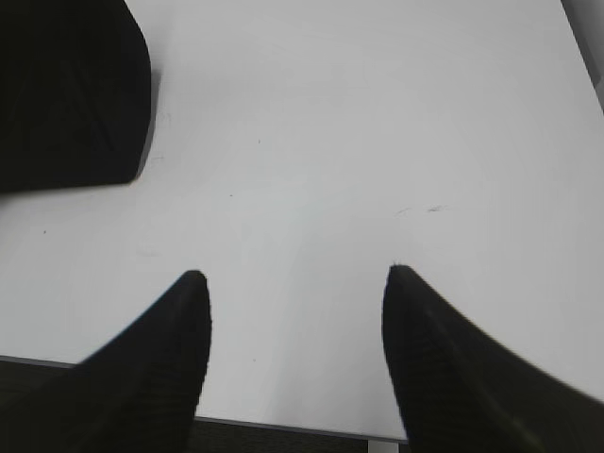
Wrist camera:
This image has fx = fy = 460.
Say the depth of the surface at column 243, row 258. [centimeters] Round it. 38 centimeters
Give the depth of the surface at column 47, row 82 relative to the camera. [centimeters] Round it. 32 centimeters
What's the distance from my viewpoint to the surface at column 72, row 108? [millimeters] 341 millimeters
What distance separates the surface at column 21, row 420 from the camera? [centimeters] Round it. 6 centimeters
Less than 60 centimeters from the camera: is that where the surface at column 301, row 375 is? yes
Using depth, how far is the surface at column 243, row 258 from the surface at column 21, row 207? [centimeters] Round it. 20 centimeters
